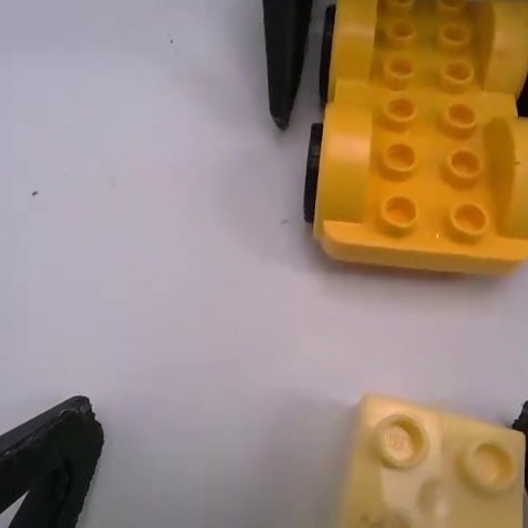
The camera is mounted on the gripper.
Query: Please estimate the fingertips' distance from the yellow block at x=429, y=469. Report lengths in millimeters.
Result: 28 mm
